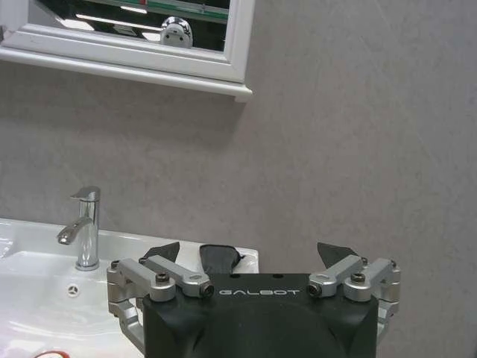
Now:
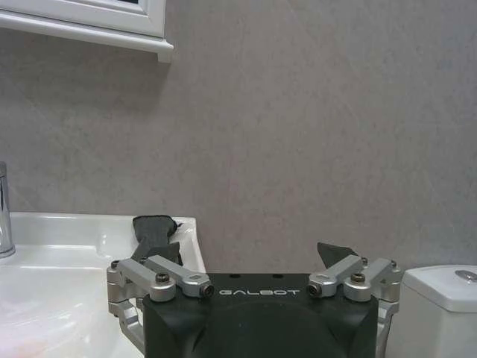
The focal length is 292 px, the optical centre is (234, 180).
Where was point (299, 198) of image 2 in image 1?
[365, 239]
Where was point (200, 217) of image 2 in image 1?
[263, 250]
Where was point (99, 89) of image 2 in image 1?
[180, 126]
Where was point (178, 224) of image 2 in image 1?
[241, 256]
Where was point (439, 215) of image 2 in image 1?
out of view
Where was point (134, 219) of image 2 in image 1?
[201, 247]
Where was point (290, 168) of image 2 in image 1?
[357, 208]
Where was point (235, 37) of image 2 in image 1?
[309, 78]
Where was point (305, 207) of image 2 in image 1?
[372, 249]
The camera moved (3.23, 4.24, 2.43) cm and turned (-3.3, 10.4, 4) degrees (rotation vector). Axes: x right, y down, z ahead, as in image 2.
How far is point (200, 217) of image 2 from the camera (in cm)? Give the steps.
In image 1: (263, 250)
Lens distortion: small
With the camera's turn undone = (263, 250) rotated by (3.3, -10.4, -4) degrees = (214, 232)
Parallax in y = 232 - 217 = 15 px
Pixels from centre = 232 - 180 = 52 px
Depth = (focal length * move down - pixels from centre * move ahead) / parallax = (292 * 4.24 - 52 * 2.43) / 15 = (1238.08 - 126.36) / 15 = 1111.72 / 15 = 74.1 cm
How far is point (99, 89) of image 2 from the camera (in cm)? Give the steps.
In image 1: (180, 126)
Lens distortion: small
With the camera's turn undone = (180, 126) rotated by (3.3, -10.4, -4) degrees = (117, 111)
Parallax in y = 111 - 89 = 22 px
Pixels from centre = 111 - 180 = -69 px
Depth = (focal length * move down - pixels from centre * move ahead) / parallax = (292 * 4.24 - (-69) * 2.43) / 22 = (1238.08 - (-167.67)) / 22 = 1405.75 / 22 = 63.9 cm
